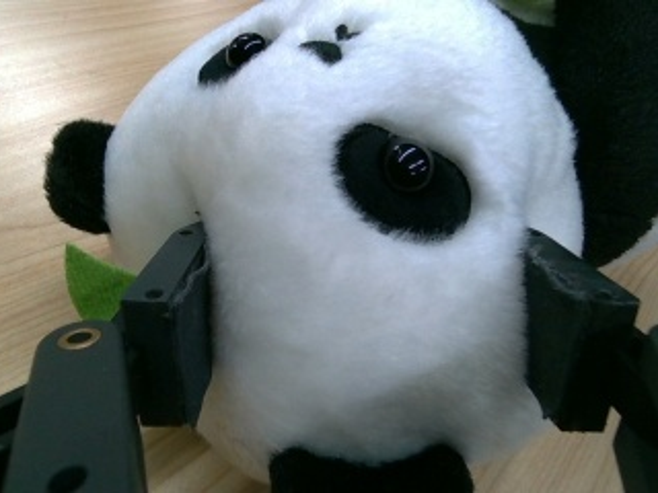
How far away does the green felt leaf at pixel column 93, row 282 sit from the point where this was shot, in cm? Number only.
11.7
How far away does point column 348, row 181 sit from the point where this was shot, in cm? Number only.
7.7
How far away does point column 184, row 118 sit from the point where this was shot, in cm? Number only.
8.9
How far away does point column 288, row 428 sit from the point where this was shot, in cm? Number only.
8.2
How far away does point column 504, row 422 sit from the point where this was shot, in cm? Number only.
8.5
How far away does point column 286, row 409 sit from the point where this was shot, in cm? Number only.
8.1
